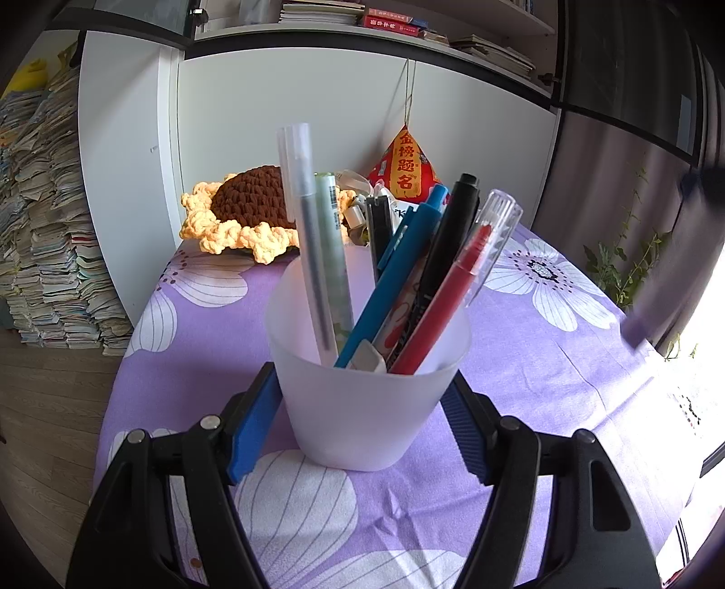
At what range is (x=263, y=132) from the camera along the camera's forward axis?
491 millimetres

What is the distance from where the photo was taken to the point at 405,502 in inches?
4.52

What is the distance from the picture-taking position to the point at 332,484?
0.120m

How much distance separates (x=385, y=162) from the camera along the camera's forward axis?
531mm

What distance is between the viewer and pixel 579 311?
0.270 meters

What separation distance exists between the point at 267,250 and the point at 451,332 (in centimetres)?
17.7

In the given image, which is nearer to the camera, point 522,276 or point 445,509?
point 445,509

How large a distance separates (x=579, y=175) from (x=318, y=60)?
2.763ft

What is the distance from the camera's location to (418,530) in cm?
10.1

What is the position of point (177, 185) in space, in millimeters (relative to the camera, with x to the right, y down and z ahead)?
(-425, -251, 493)

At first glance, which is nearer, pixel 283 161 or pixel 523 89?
pixel 283 161

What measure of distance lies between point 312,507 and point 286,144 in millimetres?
162

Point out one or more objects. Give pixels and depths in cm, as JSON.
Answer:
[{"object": "purple flowered tablecloth", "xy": [544, 363], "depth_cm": 20.2}, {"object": "red pyramid ornament", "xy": [406, 166], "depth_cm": 50.5}, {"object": "crocheted sunflower", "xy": [247, 213], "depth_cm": 24.0}, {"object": "frosted white cup", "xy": [367, 390], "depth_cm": 7.5}]

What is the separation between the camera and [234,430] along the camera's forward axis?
70mm

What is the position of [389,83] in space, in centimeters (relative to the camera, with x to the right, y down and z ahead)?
(5.6, -47.5, 48.4)

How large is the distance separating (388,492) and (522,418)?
108mm

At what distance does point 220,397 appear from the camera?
6.04 inches

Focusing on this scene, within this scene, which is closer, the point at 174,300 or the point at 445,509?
the point at 445,509
